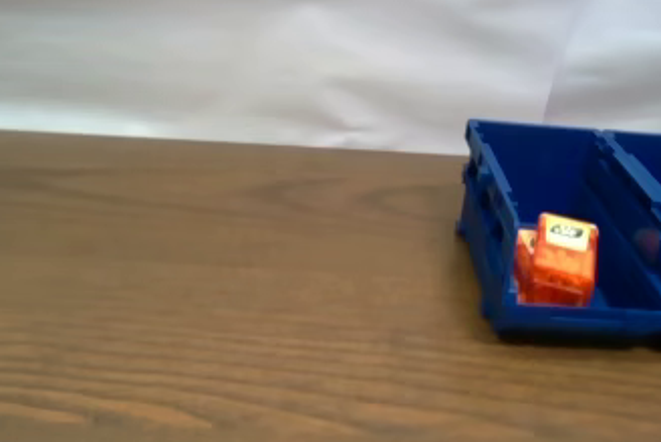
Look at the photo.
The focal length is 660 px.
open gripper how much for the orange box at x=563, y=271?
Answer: 1.4 inches
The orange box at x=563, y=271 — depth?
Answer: 15.2 inches
